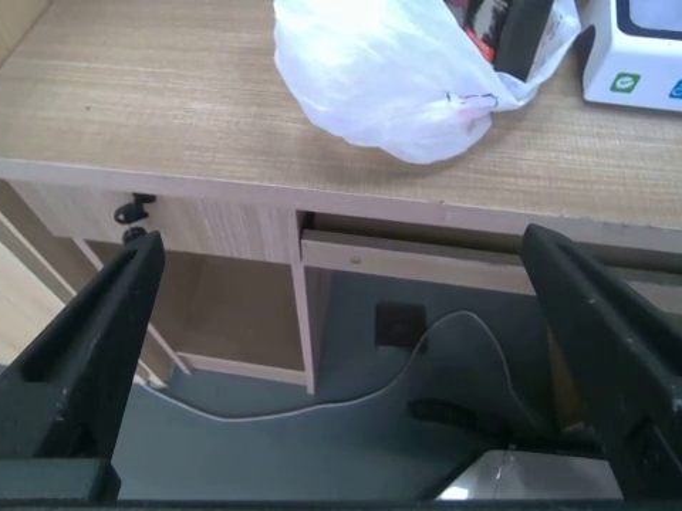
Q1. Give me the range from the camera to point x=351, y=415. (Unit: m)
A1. 0.923

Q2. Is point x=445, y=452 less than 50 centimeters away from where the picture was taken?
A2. no

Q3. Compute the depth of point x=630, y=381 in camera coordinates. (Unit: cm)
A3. 8.9

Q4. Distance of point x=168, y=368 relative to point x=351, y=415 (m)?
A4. 0.386

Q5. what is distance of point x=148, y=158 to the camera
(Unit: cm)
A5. 36.6

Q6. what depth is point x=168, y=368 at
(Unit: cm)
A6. 92.3

